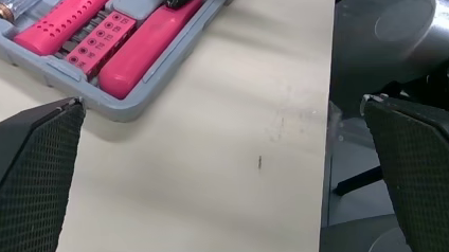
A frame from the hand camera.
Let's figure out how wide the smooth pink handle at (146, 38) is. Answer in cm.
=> 2.0
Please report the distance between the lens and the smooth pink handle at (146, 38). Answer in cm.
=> 23.2
